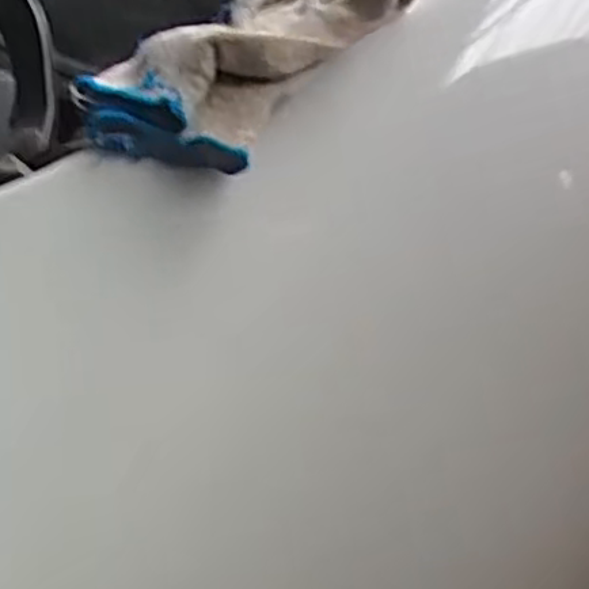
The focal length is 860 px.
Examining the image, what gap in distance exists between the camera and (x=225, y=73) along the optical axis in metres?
0.361

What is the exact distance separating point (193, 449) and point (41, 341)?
86 mm

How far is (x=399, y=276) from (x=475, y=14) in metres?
0.139

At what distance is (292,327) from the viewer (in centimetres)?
41.9

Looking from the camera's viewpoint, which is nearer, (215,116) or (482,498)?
(215,116)

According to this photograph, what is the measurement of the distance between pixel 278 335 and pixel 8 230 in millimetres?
134

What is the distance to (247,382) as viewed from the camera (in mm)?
417

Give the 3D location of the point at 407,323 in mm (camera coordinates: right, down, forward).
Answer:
(56, 13, 437)

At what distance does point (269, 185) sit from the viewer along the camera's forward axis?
0.399m

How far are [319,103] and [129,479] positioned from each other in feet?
0.623

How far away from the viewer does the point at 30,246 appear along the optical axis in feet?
1.211

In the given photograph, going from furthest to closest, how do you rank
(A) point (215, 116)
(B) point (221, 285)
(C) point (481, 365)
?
(C) point (481, 365) > (B) point (221, 285) > (A) point (215, 116)

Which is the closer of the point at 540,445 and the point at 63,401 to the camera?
the point at 63,401

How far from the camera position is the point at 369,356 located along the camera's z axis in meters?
0.434

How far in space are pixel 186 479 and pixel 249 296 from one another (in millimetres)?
86

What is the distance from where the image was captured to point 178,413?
1.339 feet

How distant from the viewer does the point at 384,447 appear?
0.436m

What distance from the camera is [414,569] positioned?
0.426 m

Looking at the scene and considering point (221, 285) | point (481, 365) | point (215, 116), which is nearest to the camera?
point (215, 116)

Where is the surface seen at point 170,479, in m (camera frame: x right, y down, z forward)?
(-0.056, 0.081, 0.408)

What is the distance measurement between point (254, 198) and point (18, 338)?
0.396 ft

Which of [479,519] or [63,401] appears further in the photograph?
[479,519]

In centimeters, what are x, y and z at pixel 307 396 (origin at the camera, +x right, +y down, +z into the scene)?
(0.6, 4.7, 42.6)
